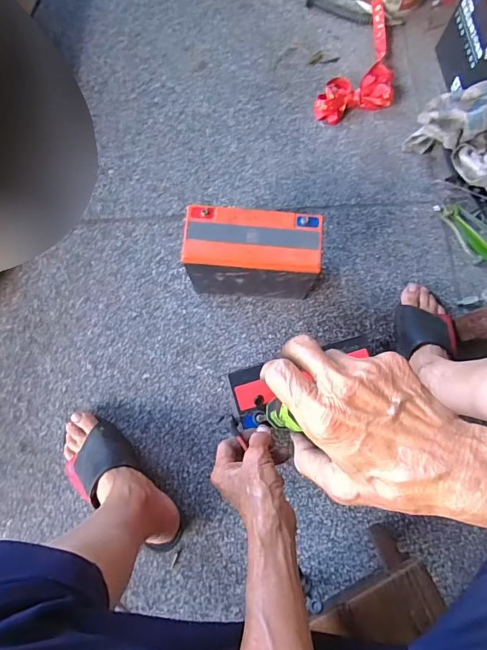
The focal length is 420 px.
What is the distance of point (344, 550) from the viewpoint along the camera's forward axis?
2.087 feet

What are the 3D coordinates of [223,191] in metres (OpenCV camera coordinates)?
(-0.036, -0.239, 0.750)

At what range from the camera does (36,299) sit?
70.6 cm

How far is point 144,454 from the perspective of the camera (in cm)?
66.1

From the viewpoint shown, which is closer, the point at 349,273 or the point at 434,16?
the point at 349,273

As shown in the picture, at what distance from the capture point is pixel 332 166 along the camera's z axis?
765 mm

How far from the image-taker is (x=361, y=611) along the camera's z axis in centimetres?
44.1

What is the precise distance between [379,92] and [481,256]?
0.35 m

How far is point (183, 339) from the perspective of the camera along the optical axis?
27.37 inches

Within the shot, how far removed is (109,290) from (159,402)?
0.21 m

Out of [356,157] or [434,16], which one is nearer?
[356,157]

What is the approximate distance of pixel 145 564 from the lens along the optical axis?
630 mm

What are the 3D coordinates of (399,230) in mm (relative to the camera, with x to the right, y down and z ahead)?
(277, -168, 740)

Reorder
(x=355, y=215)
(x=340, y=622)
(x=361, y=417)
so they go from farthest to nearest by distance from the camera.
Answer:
(x=355, y=215) > (x=340, y=622) > (x=361, y=417)

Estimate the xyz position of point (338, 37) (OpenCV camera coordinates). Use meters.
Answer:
(0.188, -0.571, 0.832)

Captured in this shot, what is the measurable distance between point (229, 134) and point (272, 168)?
0.348 ft

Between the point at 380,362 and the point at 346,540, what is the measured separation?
499mm

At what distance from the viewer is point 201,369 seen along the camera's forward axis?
2.271ft

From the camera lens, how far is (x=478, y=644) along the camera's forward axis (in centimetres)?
31.5

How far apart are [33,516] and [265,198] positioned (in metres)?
0.64

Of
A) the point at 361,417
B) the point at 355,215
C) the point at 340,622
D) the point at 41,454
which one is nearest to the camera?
the point at 361,417

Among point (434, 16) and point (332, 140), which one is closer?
point (332, 140)

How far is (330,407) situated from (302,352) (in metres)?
0.04
